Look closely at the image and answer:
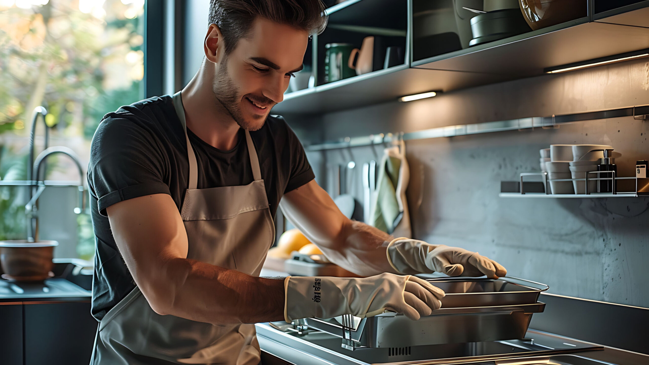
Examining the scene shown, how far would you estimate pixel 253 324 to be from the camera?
140 centimetres

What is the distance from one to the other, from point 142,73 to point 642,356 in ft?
8.23

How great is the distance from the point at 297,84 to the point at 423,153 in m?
0.54

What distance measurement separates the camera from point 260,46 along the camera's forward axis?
3.77ft

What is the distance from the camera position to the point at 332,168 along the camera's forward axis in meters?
2.47

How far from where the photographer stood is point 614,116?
1.39 metres

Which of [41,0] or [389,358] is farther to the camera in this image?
[41,0]

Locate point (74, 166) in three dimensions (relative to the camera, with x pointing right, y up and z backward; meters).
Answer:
(-1.20, 0.08, -2.73)

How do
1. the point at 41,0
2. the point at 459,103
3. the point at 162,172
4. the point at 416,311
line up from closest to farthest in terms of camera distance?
the point at 416,311 < the point at 162,172 < the point at 459,103 < the point at 41,0

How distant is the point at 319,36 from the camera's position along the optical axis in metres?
2.02

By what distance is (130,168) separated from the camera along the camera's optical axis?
103 centimetres

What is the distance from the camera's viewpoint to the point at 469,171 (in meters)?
1.82

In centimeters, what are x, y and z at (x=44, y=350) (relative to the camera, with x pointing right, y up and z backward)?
(-94, -57, -190)

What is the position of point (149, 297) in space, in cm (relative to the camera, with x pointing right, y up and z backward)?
(-30, -20, -96)

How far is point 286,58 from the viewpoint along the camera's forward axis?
1178 mm

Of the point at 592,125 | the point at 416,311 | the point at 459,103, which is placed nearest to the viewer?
the point at 416,311

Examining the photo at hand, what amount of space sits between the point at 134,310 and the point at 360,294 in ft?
1.70

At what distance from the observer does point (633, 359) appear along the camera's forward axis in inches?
48.2

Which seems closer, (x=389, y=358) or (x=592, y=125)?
(x=389, y=358)

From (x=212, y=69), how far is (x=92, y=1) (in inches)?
73.8

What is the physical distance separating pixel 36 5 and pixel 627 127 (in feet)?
8.43

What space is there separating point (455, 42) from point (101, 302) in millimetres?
1103

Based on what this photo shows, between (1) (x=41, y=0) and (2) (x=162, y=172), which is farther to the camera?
(1) (x=41, y=0)
